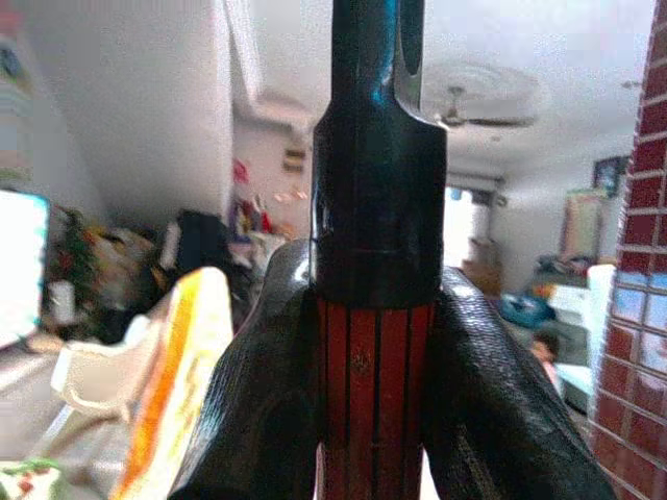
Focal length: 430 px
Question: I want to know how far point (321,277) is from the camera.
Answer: 6.7 centimeters

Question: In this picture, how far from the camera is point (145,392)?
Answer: 100.9 centimeters

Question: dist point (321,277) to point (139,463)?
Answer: 112.2 centimeters

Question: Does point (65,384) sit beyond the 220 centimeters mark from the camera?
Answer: no

